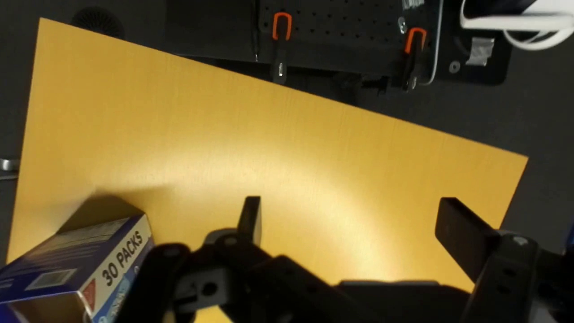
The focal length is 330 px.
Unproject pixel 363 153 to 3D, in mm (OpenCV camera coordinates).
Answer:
(142, -19, 623)

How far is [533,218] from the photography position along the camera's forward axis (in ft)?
6.03

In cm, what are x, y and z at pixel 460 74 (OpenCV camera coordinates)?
(31.0, -16.0, 59.1)

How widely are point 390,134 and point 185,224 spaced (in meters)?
0.42

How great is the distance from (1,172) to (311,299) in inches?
27.53

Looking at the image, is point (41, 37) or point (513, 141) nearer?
point (41, 37)

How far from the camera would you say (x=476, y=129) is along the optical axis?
168.6 cm

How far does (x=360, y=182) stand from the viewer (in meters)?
0.63

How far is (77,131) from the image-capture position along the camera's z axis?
56.7 cm

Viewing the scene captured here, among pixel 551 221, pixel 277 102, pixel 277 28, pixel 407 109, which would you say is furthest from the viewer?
pixel 551 221

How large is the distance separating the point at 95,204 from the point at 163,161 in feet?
0.48

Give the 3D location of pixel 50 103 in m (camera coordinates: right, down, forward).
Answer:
(-0.399, -0.101, 0.554)

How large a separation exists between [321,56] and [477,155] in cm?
37.2

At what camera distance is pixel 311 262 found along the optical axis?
0.65m

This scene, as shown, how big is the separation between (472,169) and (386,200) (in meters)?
0.18

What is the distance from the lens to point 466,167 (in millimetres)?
654

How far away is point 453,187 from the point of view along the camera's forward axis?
2.162 feet

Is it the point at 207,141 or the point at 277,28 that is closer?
the point at 277,28

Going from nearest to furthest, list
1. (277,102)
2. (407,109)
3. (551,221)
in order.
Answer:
1. (277,102)
2. (407,109)
3. (551,221)

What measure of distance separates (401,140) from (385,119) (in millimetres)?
52

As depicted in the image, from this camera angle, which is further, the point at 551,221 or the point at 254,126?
the point at 551,221

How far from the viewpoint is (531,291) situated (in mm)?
85

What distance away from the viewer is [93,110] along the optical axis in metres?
0.56
